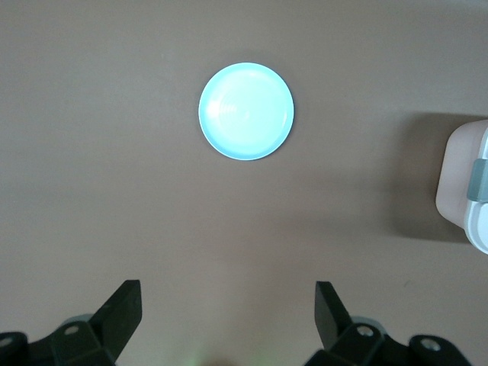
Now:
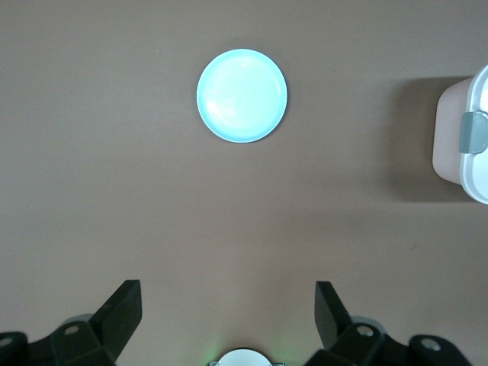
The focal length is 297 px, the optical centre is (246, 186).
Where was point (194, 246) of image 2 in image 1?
[181, 260]
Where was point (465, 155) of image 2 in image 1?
[472, 203]
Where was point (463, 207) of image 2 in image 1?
[462, 250]
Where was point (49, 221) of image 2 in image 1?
[32, 219]
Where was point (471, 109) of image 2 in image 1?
[484, 156]
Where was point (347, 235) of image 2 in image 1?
[340, 264]
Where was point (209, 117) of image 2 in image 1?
[210, 130]
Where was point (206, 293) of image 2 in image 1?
[189, 309]
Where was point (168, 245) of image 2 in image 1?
[155, 256]
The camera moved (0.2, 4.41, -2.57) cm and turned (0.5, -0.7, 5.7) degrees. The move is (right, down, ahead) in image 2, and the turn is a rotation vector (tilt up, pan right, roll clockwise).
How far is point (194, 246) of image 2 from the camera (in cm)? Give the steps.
Match in image 1: (181, 260)
Lens distortion: small
Corrected for the turn = (181, 260) rotated by (-0.5, 0.7, -5.7) degrees = (192, 268)
Shift in y = 268 - 246 = 22 px
Pixels from centre = 268 - 186 = 82 px
Depth = (focal length · move down - pixels from centre · move ahead) / shift = (297 · 4.41 - 82 · (-2.57)) / 22 = (1309.77 - (-210.74)) / 22 = 1520.51 / 22 = 69.1 cm
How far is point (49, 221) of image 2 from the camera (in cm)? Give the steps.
Match in image 1: (32, 219)
Lens distortion: small
Corrected for the turn = (32, 219) rotated by (-0.5, 0.7, -5.7) degrees = (42, 242)
Shift in y = 242 - 221 = 21 px
Pixels from centre = 242 - 186 = 56 px
Depth = (focal length · move down - pixels from centre · move ahead) / shift = (297 · 4.41 - 56 · (-2.57)) / 21 = (1309.77 - (-143.92)) / 21 = 1453.69 / 21 = 69.2 cm
